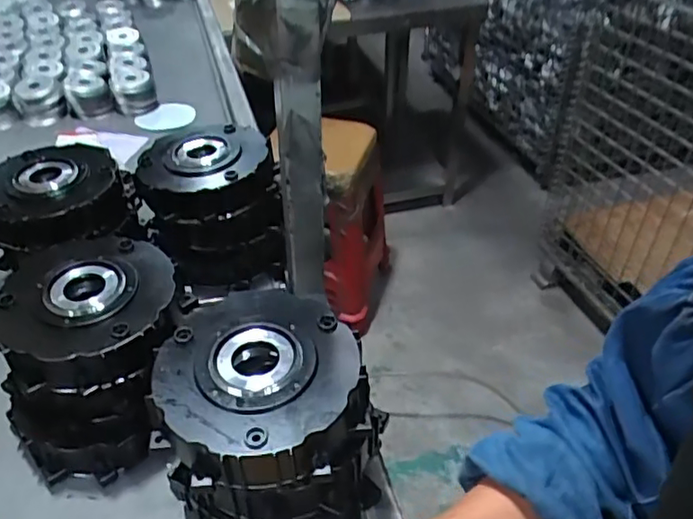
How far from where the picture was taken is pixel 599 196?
188.1cm

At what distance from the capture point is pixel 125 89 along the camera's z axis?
1113mm

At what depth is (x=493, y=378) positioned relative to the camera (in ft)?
5.43

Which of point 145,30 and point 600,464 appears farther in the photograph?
point 145,30

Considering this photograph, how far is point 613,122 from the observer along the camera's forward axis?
1.73m

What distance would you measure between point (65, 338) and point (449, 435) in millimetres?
1210

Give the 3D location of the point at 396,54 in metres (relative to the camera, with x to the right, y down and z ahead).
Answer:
(0.229, -0.949, 2.755)

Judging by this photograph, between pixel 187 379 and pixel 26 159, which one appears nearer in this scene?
pixel 187 379

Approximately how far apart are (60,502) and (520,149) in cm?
221.6

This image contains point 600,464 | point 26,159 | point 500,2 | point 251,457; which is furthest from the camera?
point 500,2

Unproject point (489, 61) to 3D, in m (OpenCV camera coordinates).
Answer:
(0.615, -0.859, 2.615)

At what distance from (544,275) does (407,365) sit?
0.62m

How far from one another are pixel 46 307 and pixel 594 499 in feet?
1.51

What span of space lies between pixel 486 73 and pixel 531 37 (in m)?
0.35

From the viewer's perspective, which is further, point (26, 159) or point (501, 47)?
point (501, 47)

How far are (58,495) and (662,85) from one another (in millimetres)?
1802

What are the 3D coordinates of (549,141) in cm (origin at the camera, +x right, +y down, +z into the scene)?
(80.8, -47.3, 243.4)

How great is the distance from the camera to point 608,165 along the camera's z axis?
1.82 meters

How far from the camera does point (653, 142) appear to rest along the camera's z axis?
5.762 ft

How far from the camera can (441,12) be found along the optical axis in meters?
2.50

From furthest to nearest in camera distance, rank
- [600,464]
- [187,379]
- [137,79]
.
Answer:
[137,79] > [187,379] > [600,464]

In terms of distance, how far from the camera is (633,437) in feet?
1.15

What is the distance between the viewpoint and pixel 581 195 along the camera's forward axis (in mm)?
1925
